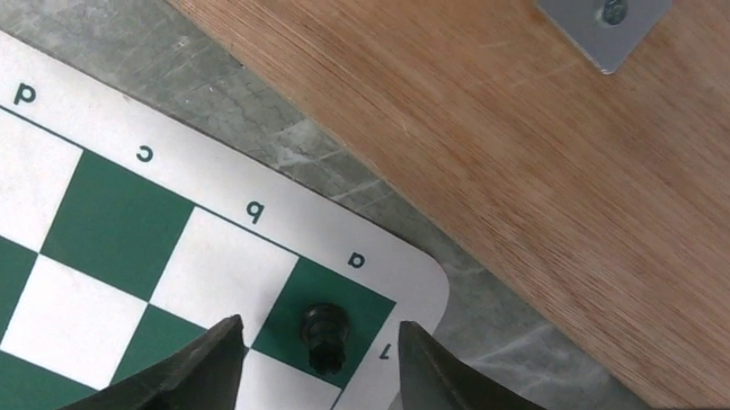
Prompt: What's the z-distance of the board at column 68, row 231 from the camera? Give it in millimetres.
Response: About 154 mm.

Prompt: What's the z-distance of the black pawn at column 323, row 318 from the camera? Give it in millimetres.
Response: About 161 mm.

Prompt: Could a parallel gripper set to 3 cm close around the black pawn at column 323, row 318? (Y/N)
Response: Y.

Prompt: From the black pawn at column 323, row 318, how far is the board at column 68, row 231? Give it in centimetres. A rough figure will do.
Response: About 9 cm.

